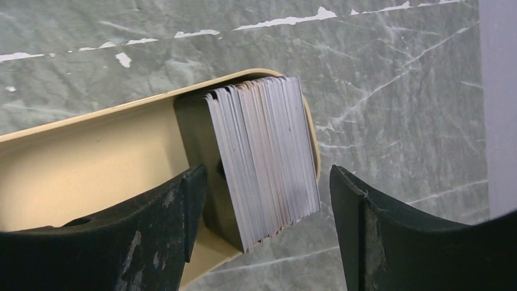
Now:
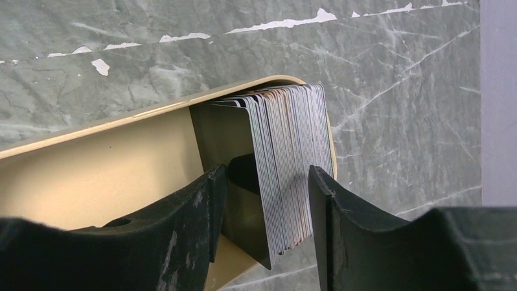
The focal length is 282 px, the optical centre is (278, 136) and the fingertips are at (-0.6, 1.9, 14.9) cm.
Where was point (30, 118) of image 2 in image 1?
[64, 104]
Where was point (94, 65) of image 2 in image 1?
[118, 58]
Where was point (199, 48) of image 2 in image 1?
[210, 43]
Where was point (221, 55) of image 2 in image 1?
[230, 49]
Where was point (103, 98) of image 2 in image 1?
[125, 88]
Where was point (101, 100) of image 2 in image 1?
[123, 89]
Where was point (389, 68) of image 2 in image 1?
[388, 63]
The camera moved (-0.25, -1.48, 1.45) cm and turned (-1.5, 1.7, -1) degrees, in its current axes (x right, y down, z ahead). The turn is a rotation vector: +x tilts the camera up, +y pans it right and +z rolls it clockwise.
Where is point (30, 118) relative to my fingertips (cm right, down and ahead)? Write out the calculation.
Match in image 1: (64, 104)
Lens distortion: small
Without the rotation = (64, 104) rotated by (1.5, -1.7, 1) degrees = (50, 92)
Shift in y = 92 - 118 = -26 px
Pixels from centre = 92 - 136 = -44 px
Depth = (focal length · move down - pixels from centre · move ahead) / shift = (282 · (-1.48) - (-44) · 1.45) / (-26) = (-417.36 - (-63.8)) / (-26) = -353.56 / (-26) = 13.6 cm
Right of the camera = (x - centre x) · depth / focal length = (30 - 278) · 13.6 / 282 = -12.0 cm
Down from the camera = (y - centre y) · depth / focal length = (118 - 136) · 13.6 / 282 = -0.9 cm
From the fingertips = (right, down, depth) - fingertips = (-12.0, -0.9, 13.6) - (-0.6, 1.9, 14.9) = (-11.4, -2.8, -1.3) cm
Between the fingers? no
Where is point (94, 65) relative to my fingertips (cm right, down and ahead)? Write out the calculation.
Match in image 1: (118, 58)
Lens distortion: small
Without the rotation = (118, 58) rotated by (1.5, -1.7, 1) degrees = (107, 46)
Shift in y = 46 - 65 = -19 px
Pixels from centre = 46 - 136 = -90 px
Depth = (focal length · move down - pixels from centre · move ahead) / shift = (282 · (-1.48) - (-90) · 1.45) / (-19) = (-417.36 - (-130.5)) / (-19) = -286.86 / (-19) = 15.1 cm
Right of the camera = (x - centre x) · depth / focal length = (94 - 278) · 15.1 / 282 = -9.9 cm
Down from the camera = (y - centre y) · depth / focal length = (65 - 136) · 15.1 / 282 = -3.8 cm
From the fingertips = (right, down, depth) - fingertips = (-9.9, -3.8, 15.1) - (-0.6, 1.9, 14.9) = (-9.3, -5.7, 0.2) cm
Between the fingers? no
